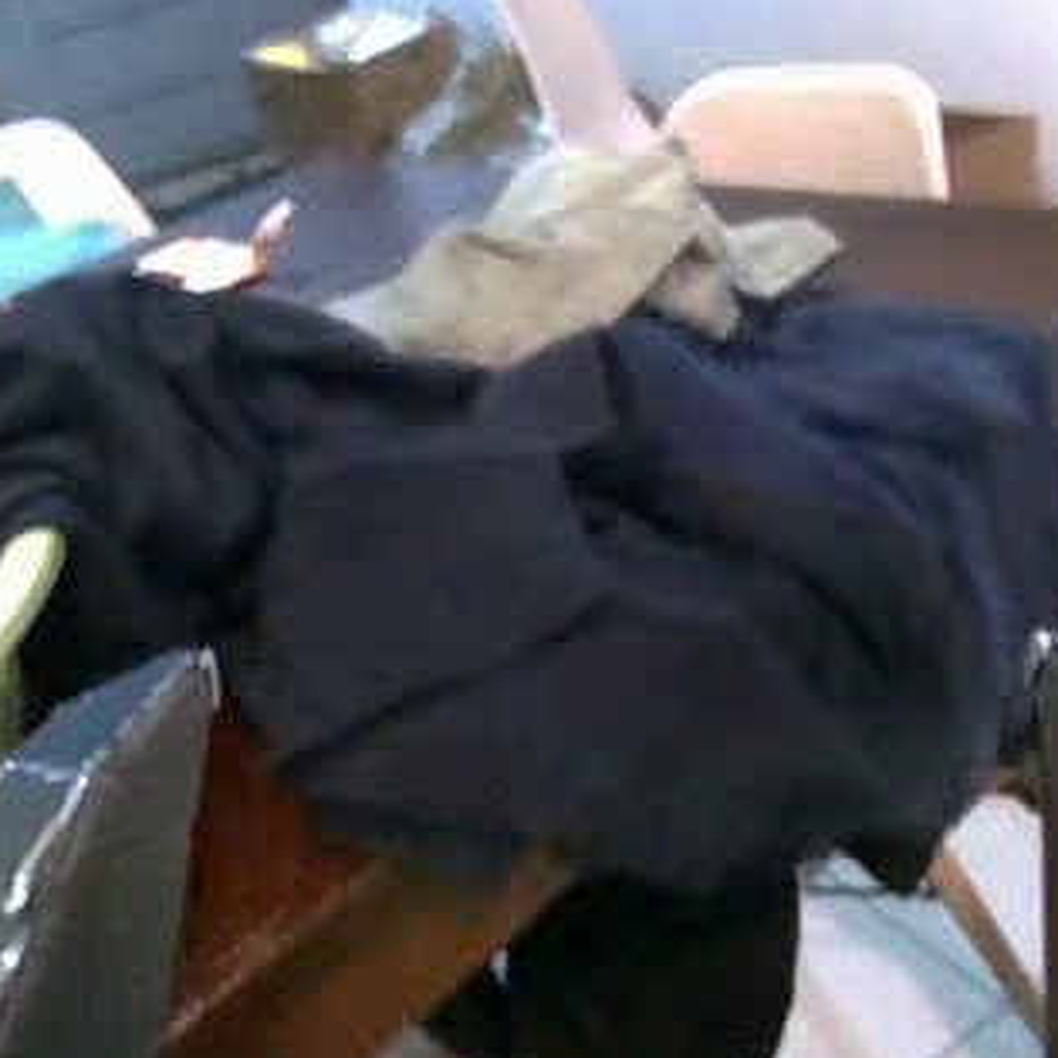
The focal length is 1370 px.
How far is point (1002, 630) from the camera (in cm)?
53.3
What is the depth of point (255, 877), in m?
0.369
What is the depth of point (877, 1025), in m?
1.084
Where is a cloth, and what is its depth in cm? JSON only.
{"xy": [589, 241], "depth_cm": 54.6}
